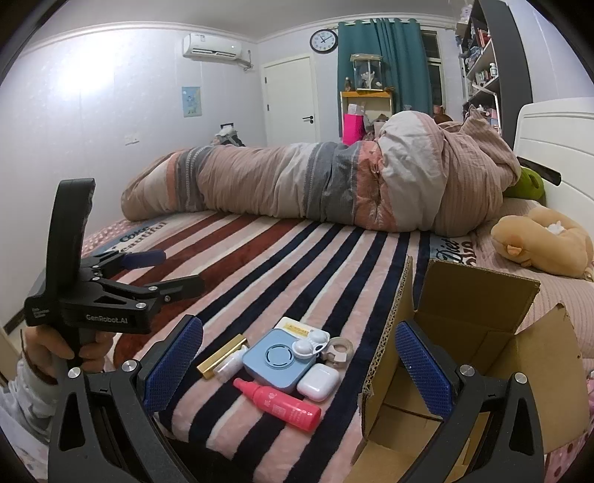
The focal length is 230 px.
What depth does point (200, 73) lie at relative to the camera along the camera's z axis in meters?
2.135

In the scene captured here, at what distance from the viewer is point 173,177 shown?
0.788 metres

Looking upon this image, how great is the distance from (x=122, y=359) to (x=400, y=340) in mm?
431

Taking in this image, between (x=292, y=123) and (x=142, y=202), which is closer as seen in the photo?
(x=142, y=202)

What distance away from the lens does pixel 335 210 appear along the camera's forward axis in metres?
0.664

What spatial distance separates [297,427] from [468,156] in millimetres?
666

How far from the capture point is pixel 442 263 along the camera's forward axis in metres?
0.181

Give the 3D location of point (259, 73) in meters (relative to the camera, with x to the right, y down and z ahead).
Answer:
(-0.601, -2.747, 2.961)

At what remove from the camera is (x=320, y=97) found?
9.090 ft

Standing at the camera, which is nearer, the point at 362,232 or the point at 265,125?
the point at 362,232

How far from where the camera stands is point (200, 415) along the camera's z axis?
20.9cm

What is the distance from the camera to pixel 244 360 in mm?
270

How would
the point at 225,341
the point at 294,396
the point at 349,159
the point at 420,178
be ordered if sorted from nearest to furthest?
the point at 294,396, the point at 225,341, the point at 420,178, the point at 349,159

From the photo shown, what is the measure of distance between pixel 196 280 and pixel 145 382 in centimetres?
12.0

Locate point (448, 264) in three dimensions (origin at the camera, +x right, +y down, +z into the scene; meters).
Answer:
(0.141, 0.019, 0.178)

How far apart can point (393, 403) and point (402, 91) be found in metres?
3.016

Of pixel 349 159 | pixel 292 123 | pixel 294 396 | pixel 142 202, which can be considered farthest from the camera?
pixel 292 123

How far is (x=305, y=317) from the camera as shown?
1.212 ft

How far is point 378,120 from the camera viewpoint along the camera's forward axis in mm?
2392

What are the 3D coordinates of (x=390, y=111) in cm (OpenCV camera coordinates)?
(112.8, -159.3, 228.2)

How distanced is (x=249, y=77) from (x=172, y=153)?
9.547 ft

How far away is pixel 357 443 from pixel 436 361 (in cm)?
20.1

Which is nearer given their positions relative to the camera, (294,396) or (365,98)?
(294,396)
